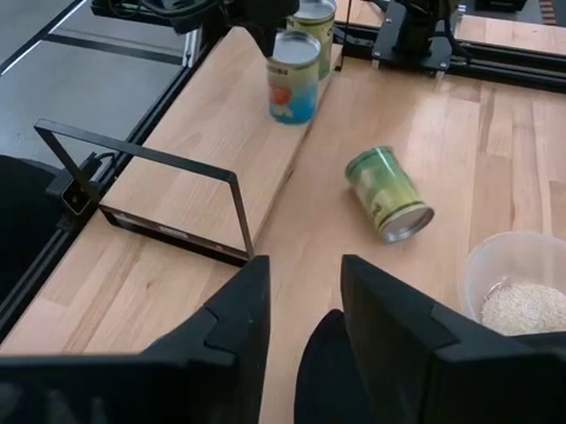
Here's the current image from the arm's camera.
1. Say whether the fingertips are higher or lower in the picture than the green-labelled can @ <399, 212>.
lower
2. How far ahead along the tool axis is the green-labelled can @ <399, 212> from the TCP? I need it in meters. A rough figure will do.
0.29
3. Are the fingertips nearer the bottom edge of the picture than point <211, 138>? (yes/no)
yes
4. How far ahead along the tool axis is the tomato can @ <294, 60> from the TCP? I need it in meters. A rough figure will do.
0.39
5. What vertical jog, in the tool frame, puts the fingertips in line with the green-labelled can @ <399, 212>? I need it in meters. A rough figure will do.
0.09 down
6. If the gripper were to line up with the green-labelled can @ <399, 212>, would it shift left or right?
right
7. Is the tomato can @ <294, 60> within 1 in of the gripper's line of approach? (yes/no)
no
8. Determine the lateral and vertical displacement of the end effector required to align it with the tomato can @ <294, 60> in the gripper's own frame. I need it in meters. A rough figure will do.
0.01 right / 0.06 up
